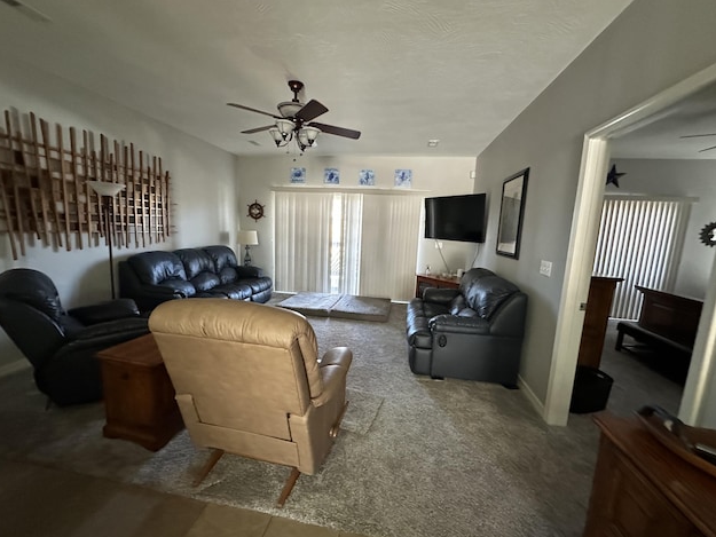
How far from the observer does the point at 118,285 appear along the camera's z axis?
3656 mm

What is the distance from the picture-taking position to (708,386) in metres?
1.24

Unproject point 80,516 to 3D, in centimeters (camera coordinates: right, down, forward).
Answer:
(-138, 123, 140)

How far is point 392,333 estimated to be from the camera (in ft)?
13.7

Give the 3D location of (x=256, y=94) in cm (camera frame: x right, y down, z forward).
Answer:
(-110, -187, 309)

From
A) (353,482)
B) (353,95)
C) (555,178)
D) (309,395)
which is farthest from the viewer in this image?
(353,95)

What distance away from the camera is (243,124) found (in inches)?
161

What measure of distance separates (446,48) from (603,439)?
2571 mm

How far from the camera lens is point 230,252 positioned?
5.45m

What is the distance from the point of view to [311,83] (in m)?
2.80

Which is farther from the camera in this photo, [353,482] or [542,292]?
[542,292]

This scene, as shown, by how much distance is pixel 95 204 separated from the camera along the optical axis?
333cm

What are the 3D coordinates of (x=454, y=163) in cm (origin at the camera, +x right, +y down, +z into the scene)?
(179, -197, 541)

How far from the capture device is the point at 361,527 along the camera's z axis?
1433 millimetres

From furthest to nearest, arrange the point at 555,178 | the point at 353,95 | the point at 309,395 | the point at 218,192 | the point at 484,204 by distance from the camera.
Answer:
the point at 218,192 > the point at 484,204 > the point at 353,95 > the point at 555,178 > the point at 309,395

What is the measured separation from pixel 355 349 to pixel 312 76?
2.95m

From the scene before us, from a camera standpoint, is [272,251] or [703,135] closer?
[703,135]

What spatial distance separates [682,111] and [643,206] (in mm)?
2961

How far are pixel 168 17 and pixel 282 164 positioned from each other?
155 inches

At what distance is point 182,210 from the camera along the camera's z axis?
15.6 ft

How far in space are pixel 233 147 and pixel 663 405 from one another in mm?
6788

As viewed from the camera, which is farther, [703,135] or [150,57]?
[703,135]

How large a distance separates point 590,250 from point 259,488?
106 inches
